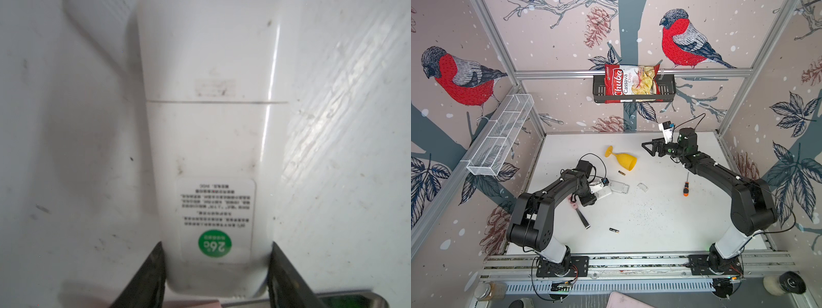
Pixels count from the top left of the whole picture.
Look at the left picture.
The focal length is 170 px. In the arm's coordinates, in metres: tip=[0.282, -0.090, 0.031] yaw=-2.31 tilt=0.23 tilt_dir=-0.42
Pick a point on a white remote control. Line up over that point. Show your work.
White remote control: pixel (210, 139)
Where the gripper would land: (214, 250)
Gap right in the picture ≈ 0.000 m
Gap up in the picture ≈ 0.059 m
Picture right, in the arm's axes = (cos(yaw), sin(yaw)) = (cos(-2.31), sin(-2.31)) = (-0.674, -0.739)
Picture up, in the arm's axes = (-sin(yaw), cos(yaw)) = (0.739, -0.674)
Move = gap right · picture right + gap up · picture up = 0.000 · (-0.674, -0.739) + 0.059 · (0.739, -0.674) = (0.044, -0.040) m
Goal = tip + move = (0.282, -0.090) + (0.044, -0.040) = (0.326, -0.130) m
Length of the move = √(0.044² + (-0.040)²) = 0.059 m
Already lined up (within 0.02 m)? 0.059 ≥ 0.02, so no
